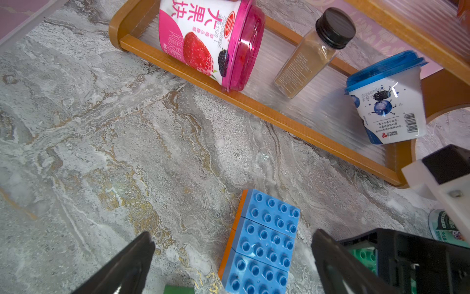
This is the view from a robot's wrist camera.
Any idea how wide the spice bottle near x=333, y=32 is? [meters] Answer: 0.041 meters
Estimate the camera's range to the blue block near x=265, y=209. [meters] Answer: 0.187 meters
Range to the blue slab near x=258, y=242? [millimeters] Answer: 176 millimeters
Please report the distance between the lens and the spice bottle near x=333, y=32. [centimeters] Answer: 17.4 centimeters
